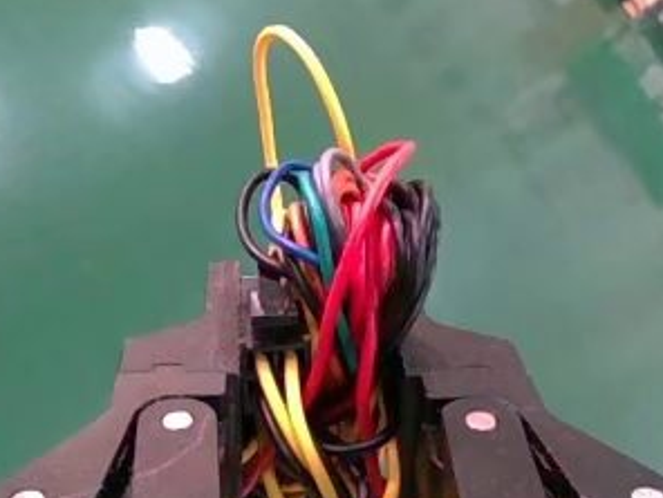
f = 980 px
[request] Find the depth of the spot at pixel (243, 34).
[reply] 254.1 centimeters
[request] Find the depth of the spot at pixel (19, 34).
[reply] 188.6 centimeters
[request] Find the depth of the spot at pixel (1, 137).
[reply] 172.5 centimeters
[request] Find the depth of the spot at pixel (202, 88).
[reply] 228.3 centimeters
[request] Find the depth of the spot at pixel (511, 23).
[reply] 421.7 centimeters
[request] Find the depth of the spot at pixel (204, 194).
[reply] 211.0 centimeters
